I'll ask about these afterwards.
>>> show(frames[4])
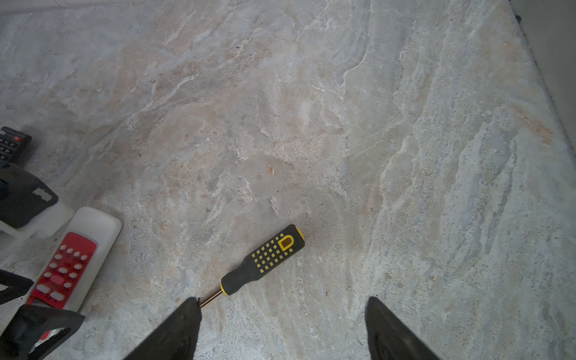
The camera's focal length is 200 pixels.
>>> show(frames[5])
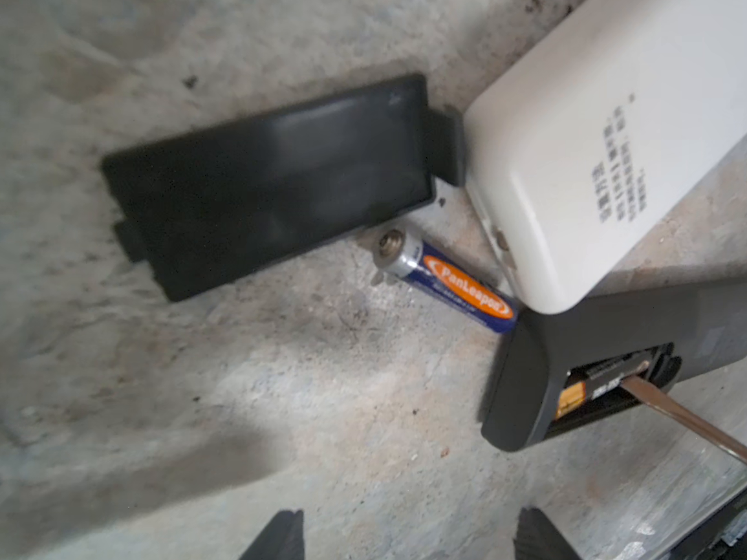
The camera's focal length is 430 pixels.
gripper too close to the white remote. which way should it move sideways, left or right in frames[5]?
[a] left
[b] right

a

